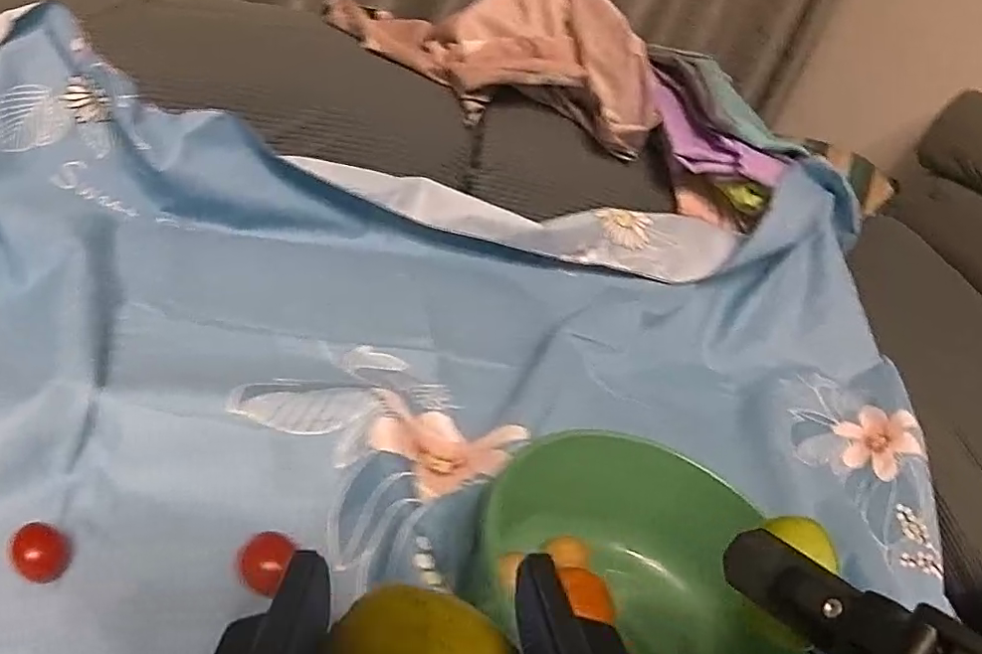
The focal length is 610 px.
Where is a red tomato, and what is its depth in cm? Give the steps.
Pixel: (265, 558)
Edges: (249, 588), (277, 531)
Apparent size = sqrt((277 - 249)^2 + (588 - 531)^2) = 64 px
Actual size ≈ 2.9 cm
Depth = focal length * actual size / apparent size = 610 * 2.9 / 64 = 27.6 cm
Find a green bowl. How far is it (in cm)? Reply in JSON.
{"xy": [657, 522], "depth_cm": 35.4}
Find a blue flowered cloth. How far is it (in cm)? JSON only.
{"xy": [49, 297], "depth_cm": 32.7}
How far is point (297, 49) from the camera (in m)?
0.523
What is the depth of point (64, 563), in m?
0.237
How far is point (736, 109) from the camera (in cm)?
62.0
